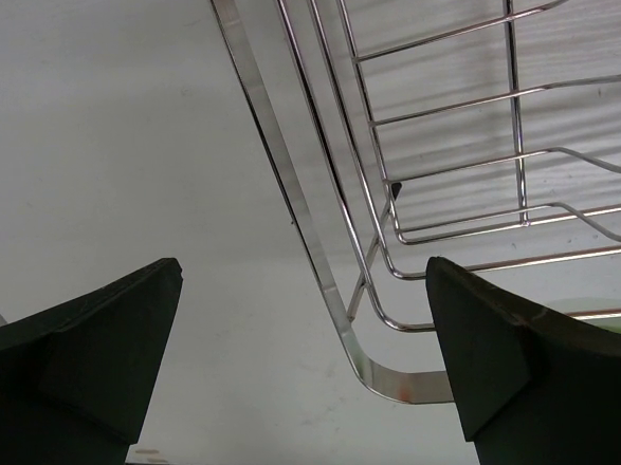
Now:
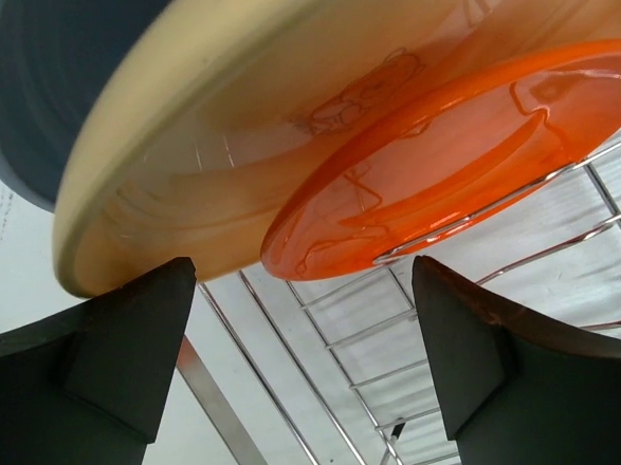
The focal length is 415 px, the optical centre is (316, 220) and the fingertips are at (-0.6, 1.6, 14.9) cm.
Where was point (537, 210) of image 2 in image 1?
out of view
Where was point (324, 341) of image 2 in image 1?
[350, 52]
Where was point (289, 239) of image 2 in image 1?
out of view
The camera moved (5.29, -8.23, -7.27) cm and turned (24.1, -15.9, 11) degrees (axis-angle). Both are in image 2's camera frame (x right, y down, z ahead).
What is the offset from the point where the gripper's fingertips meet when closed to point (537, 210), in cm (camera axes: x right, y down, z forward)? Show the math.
Match in image 1: out of view, so can't triangulate
Depth ~ 22.2 cm
Right of the camera ~ 12.0 cm
Down from the camera ~ -0.5 cm
Offset = (right, down, depth) - fingertips = (12.0, -0.5, 22.2) - (-0.6, 1.6, 14.9) = (12.6, -2.1, 7.3) cm
Between the fingers? no
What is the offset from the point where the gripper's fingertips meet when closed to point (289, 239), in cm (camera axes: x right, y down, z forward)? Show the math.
Match in image 1: out of view, so can't triangulate
Depth ~ 14.2 cm
Right of the camera = (x - centre x) * depth / focal length = (289 - 316) * 14.2 / 415 = -0.9 cm
Down from the camera = (y - centre y) * depth / focal length = (239 - 220) * 14.2 / 415 = 0.7 cm
Offset = (right, down, depth) - fingertips = (-0.9, 0.7, 14.2) - (-0.6, 1.6, 14.9) = (-0.3, -0.9, -0.7) cm
Between the fingers? maybe
